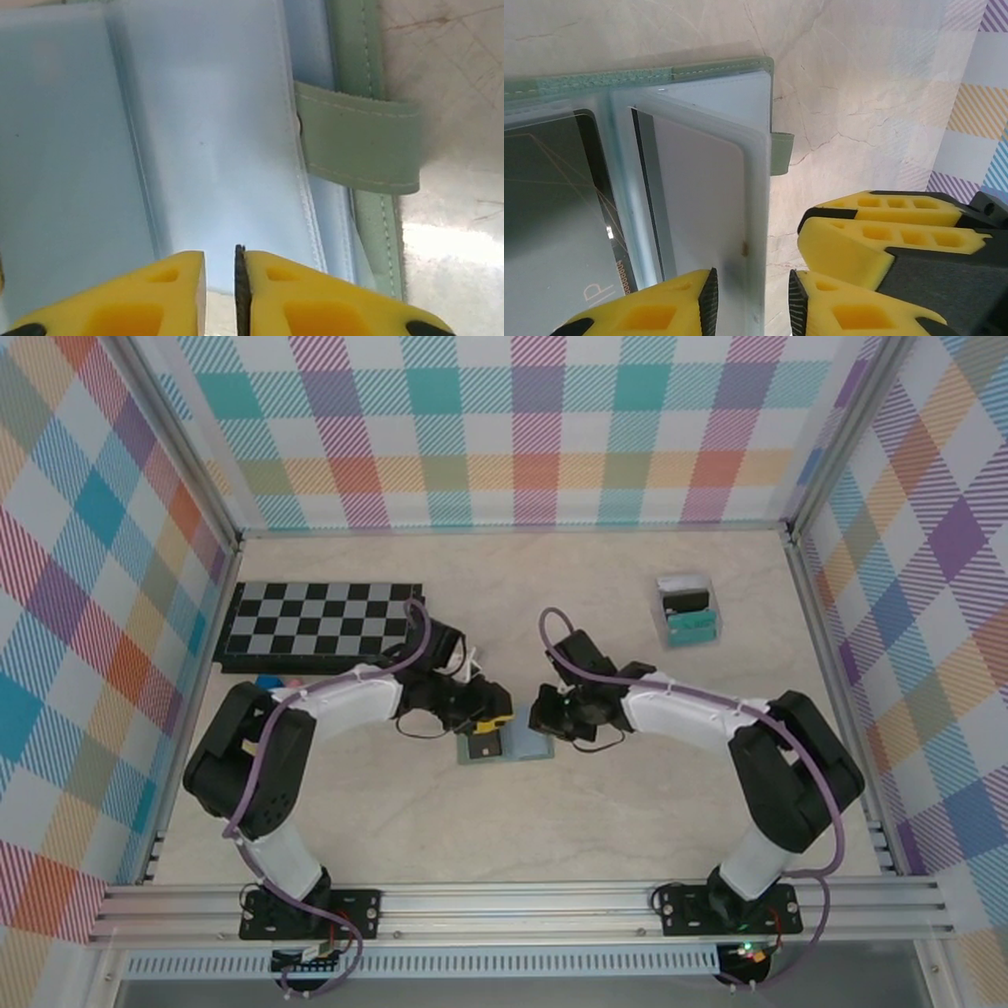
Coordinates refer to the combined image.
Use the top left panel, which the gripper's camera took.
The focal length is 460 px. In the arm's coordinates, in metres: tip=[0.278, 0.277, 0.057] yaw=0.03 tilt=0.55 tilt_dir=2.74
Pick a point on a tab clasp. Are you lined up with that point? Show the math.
Tab clasp: at (361, 135)
Spot straight below the gripper: (284, 207)
Error right in the image ≈ 0.020 m
Error up in the image ≈ 0.023 m
Image right, in the arm's axes = (cos(yaw), sin(yaw)) = (cos(0.03), sin(0.03)) = (1.000, 0.030)
Image up, in the arm's axes = (-sin(yaw), cos(yaw)) = (-0.030, 1.000)
Move = error right × image right + error up × image up = 0.020 × (1.000, 0.030) + 0.023 × (-0.030, 1.000) = (0.019, 0.024) m
New position = tip + move = (0.278, 0.277) + (0.019, 0.024) = (0.297, 0.301) m
Length of the move = √(0.019² + 0.024²) = 0.031 m
Lined up (within 0.02 m)? 0.031 ≥ 0.02, so no
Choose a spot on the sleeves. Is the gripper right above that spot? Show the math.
Sleeves: at (198, 111)
Spot straight below the gripper: (284, 207)
Error right in the image ≈ -0.026 m
Error up in the image ≈ 0.023 m
Image right, in the arm's axes = (cos(yaw), sin(yaw)) = (cos(0.03), sin(0.03)) = (1.000, 0.030)
Image up, in the arm's axes = (-sin(yaw), cos(yaw)) = (-0.030, 1.000)
Move = error right × image right + error up × image up = -0.026 × (1.000, 0.030) + 0.023 × (-0.030, 1.000) = (-0.027, 0.022) m
New position = tip + move = (0.278, 0.277) + (-0.027, 0.022) = (0.251, 0.299) m
Length of the move = √((-0.027)² + 0.022²) = 0.035 m
Lined up (within 0.02 m)? 0.035 ≥ 0.02, so no
